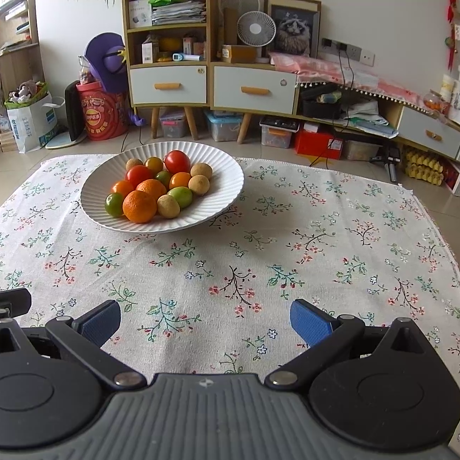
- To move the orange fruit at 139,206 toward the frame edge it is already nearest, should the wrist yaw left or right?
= right
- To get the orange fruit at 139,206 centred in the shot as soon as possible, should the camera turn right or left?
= left
